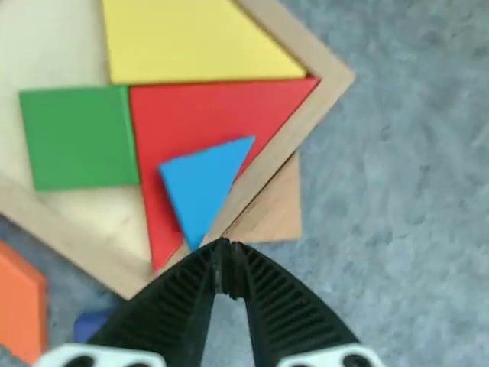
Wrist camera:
Input: Zoomed in at the top of this image and scrolling down, which of the red triangle at (179, 118) or the yellow triangle at (162, 41) comes into view first?
Output: the yellow triangle
Input: Taking x as the pixel column, increasing rightward, which object would argmin over x return: the green square or the yellow triangle at (162, 41)?
Output: the green square
Input: If a horizontal line swept down the image from its top edge, which would it touch first, the yellow triangle at (162, 41) or the green square?
Output: the yellow triangle
Input: If the camera photo were rotated 360 degrees, which side of the green square would the red triangle at (179, 118) appear on: left or right?
Output: right
